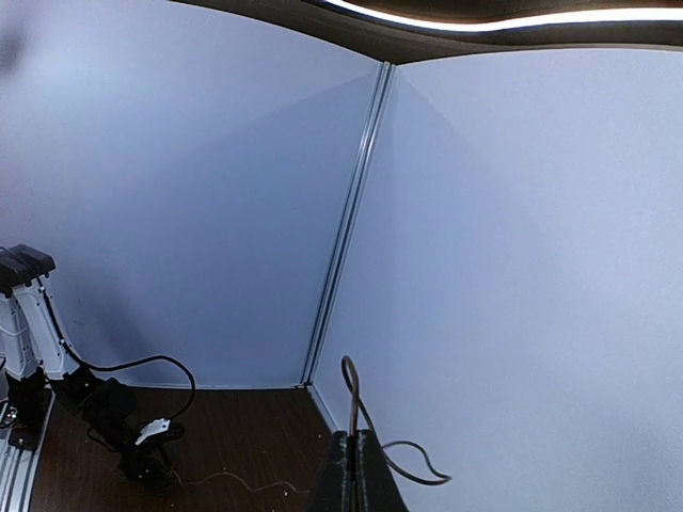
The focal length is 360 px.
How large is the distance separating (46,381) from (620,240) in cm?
103.7

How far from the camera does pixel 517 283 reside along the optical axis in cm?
49.3

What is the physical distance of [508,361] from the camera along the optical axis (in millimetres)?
486

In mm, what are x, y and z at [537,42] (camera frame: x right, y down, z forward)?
(1471, -1635, 2197)

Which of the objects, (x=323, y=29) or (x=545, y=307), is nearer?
(x=545, y=307)

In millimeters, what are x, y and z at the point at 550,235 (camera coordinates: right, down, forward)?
(282, -26, 448)

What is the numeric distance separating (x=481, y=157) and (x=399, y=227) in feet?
0.827

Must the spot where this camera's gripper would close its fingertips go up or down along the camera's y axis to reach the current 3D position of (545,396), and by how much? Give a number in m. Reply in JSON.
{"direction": "down", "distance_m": 0.141}

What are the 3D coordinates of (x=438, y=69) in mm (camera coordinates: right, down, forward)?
(195, -393, 690)

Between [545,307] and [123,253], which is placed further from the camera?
[123,253]

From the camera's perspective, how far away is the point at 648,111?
0.311 meters

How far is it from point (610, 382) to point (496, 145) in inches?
15.72

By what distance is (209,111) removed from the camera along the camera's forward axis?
2.372 ft

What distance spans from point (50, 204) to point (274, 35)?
0.643 meters

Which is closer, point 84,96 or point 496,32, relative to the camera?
point 84,96

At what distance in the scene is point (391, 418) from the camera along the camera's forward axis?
709mm

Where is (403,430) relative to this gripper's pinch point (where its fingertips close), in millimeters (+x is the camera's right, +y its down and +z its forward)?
(114, 304, 578)

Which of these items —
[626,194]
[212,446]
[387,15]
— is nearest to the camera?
[626,194]

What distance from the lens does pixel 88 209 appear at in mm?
668

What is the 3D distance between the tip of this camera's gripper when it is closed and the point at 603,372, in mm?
416

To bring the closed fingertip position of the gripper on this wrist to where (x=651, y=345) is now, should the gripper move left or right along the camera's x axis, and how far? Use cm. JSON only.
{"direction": "right", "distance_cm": 34.5}

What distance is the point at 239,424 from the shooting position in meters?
0.801

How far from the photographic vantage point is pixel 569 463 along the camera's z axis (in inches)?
14.16

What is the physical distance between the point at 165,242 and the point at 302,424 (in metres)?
0.569

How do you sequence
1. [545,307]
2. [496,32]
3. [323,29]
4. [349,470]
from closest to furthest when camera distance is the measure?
[349,470] → [545,307] → [496,32] → [323,29]

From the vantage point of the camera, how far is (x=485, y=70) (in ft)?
1.870

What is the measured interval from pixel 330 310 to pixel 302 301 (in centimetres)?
8.3
